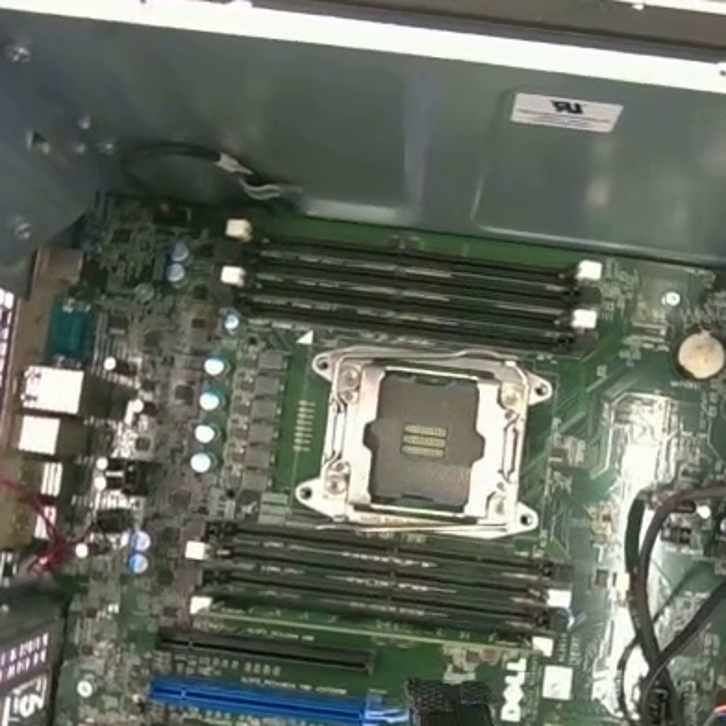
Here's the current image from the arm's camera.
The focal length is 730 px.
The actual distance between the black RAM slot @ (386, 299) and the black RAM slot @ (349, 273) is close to 20 millimeters.
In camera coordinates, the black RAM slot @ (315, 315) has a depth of 318 millimeters.
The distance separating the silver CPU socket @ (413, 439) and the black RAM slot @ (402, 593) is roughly 66 millimeters.
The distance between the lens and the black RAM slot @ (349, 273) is 318 millimeters.
